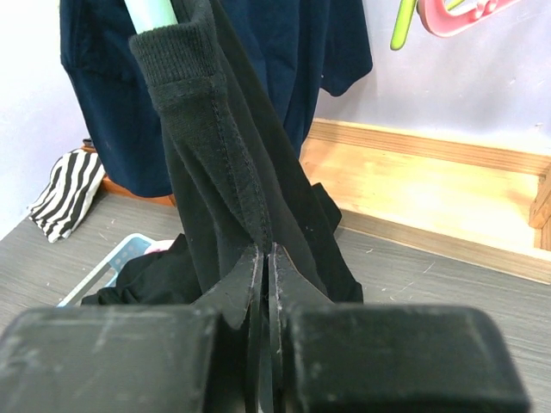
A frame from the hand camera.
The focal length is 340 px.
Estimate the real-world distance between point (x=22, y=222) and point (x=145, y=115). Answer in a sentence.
As the crow flies, point (x=22, y=222) to point (x=145, y=115) is 54.5 centimeters.
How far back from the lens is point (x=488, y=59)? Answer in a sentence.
Seen from the camera, point (x=488, y=59) lies at a depth of 58.6 centimeters.
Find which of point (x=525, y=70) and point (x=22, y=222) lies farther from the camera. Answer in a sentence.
Of point (x=525, y=70) and point (x=22, y=222), the one farther from the camera is point (x=22, y=222).
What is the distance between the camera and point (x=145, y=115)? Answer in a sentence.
In camera coordinates, point (x=145, y=115) has a depth of 44.7 centimeters.
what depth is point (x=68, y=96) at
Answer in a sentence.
The distance from the camera to point (x=68, y=96) is 88.8 centimeters.
